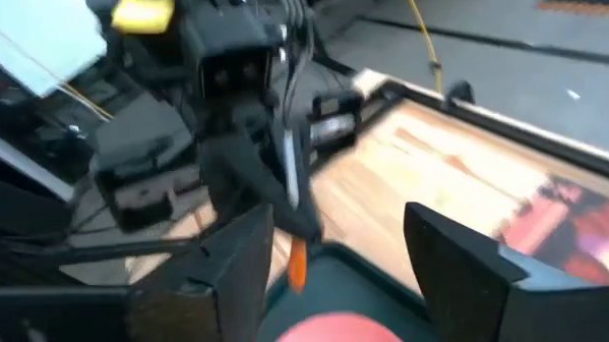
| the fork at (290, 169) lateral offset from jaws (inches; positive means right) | -0.9 |
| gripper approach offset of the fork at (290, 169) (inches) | 3.2 |
